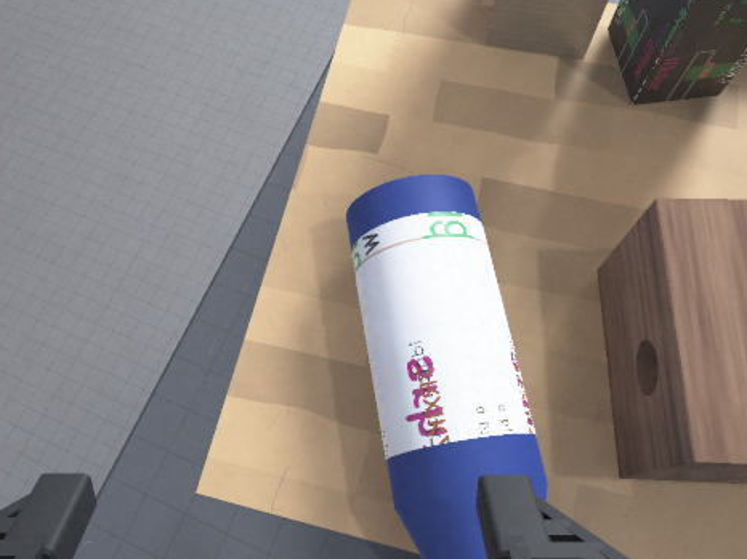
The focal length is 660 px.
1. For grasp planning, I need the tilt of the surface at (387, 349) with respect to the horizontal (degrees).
51 degrees.
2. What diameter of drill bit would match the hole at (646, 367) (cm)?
2 cm.
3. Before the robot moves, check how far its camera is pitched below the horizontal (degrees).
69 degrees.
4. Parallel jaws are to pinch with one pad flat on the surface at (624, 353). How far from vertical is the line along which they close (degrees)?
90 degrees.
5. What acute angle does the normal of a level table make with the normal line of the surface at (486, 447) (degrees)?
11 degrees.
